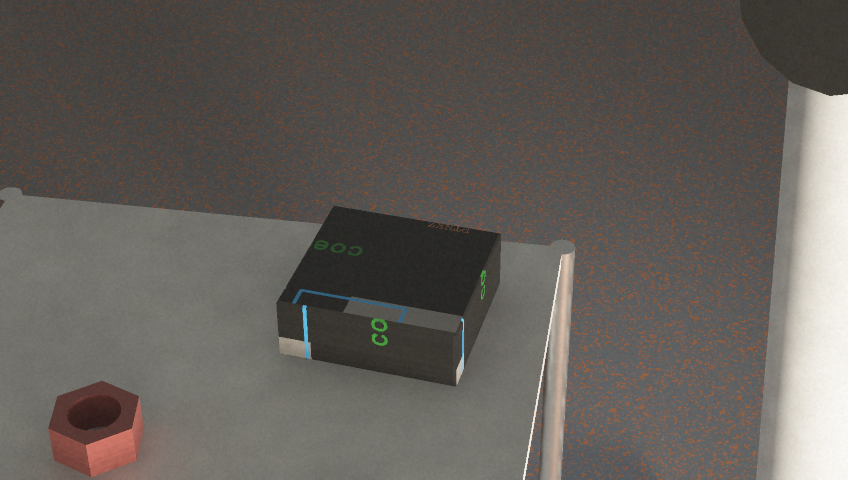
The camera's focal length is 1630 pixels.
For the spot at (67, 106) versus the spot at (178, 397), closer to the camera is the spot at (178, 397).
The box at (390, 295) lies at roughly 66.8 centimeters from the camera.
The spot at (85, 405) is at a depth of 63.7 centimeters.
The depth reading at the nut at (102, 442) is 61.6 centimeters.
